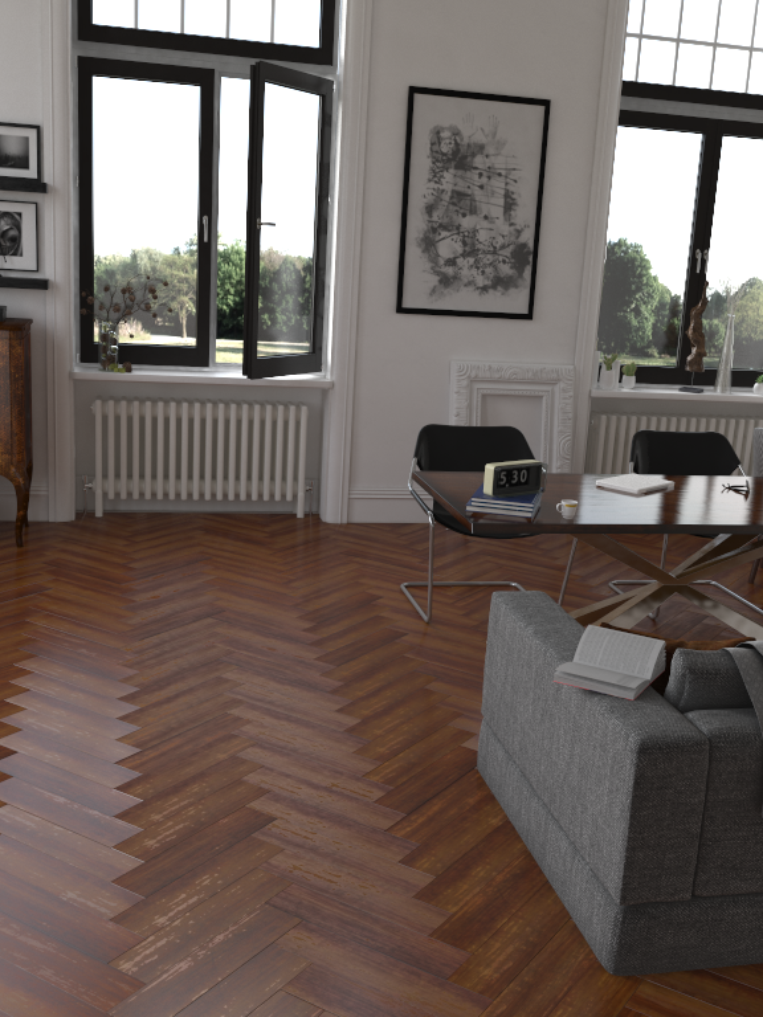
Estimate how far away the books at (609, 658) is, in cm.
320.6
